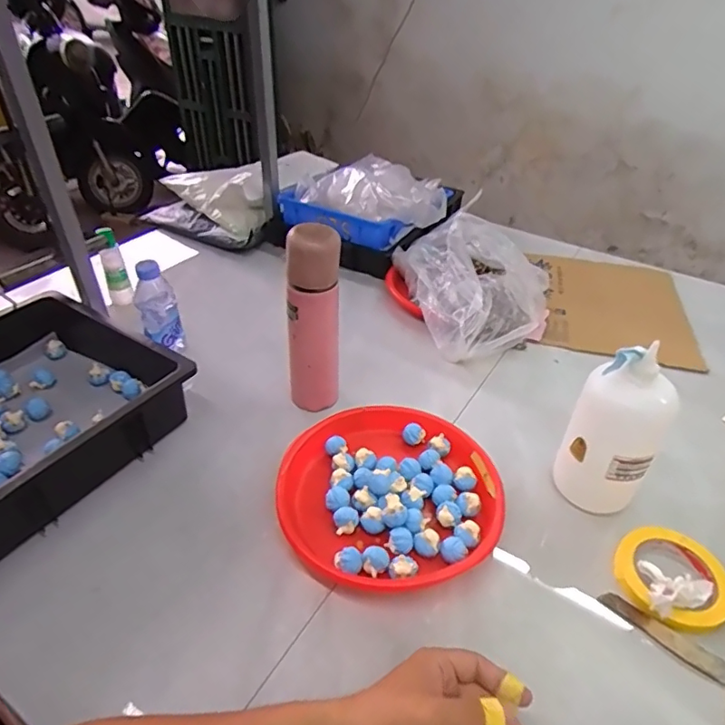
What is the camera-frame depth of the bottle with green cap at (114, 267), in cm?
89.7
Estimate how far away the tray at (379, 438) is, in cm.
62.2
